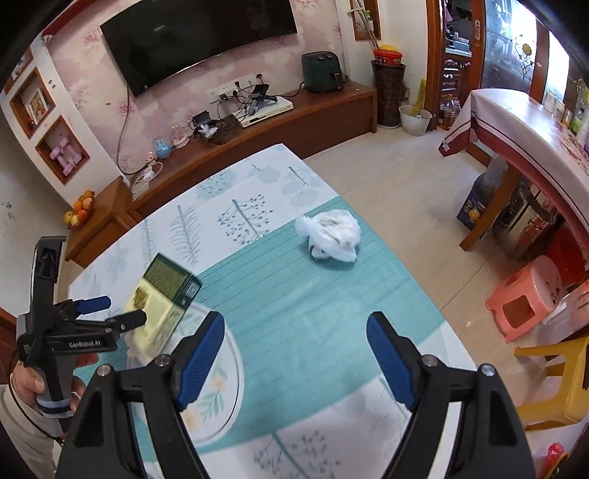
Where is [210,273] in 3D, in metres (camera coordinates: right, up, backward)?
(-0.119, -0.028, -0.300)

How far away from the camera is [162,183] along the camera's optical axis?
1019mm

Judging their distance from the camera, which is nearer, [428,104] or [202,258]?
[202,258]

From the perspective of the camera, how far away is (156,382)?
0.203 feet

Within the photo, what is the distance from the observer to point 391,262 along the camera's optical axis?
259mm

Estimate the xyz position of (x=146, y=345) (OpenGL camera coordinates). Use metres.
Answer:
(-0.184, -0.113, -0.217)

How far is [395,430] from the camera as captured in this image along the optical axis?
16.0cm

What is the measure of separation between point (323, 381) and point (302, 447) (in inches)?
3.16

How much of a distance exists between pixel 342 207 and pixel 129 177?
1539 millimetres

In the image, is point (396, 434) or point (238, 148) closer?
point (396, 434)

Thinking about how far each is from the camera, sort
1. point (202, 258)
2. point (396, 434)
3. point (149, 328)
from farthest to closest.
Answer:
point (202, 258) → point (149, 328) → point (396, 434)

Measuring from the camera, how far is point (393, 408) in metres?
0.17

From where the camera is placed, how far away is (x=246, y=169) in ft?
1.34

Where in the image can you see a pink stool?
(526, 299)

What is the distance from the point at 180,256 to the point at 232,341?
0.17 metres

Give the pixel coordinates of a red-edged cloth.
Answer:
(515, 122)

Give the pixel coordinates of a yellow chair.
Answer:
(574, 388)

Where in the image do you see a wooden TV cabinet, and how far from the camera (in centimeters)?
(287, 118), 111.1 centimeters

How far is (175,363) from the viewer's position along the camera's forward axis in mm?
74

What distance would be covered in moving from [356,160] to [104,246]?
1.61 metres

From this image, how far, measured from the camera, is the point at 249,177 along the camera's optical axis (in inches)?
15.47

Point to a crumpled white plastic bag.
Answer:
(331, 235)

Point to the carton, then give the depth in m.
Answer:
(161, 294), 0.255 m
